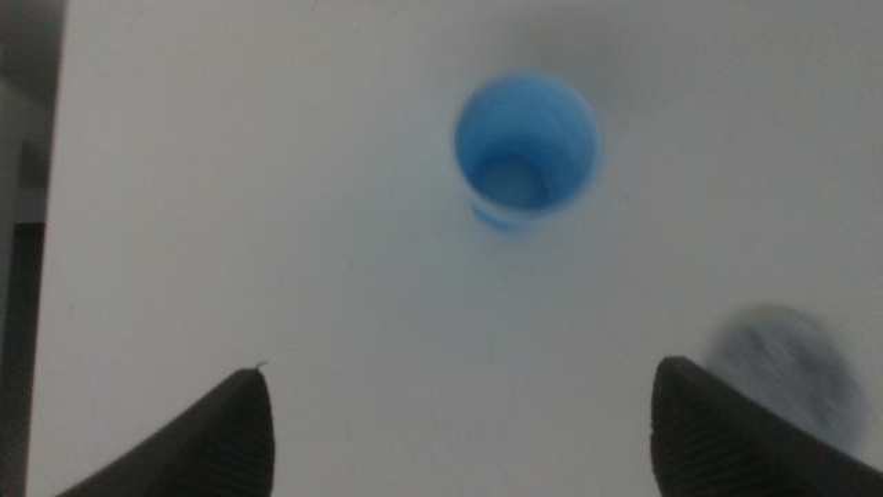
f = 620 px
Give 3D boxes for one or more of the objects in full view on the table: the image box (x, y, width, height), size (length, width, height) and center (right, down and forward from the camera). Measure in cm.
blue plastic cup: [454, 73, 148, 156]; [6.4, 5.3, 7.9]; [4.1, -4.7, 32.7] cm

